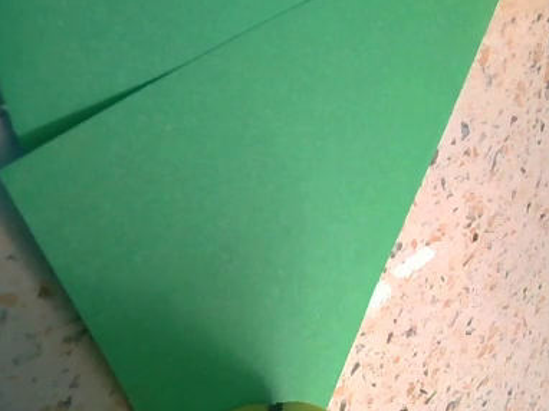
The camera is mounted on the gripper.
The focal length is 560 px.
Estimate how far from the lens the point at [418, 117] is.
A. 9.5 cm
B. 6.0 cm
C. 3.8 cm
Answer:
A
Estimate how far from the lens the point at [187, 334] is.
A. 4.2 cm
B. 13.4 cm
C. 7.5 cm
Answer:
C
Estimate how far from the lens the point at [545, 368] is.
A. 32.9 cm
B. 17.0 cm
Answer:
B
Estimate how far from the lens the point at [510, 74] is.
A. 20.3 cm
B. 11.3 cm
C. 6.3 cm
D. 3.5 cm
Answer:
B
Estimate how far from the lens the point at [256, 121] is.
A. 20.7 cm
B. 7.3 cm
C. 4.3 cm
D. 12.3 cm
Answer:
B
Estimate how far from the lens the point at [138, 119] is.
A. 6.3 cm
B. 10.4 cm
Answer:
A
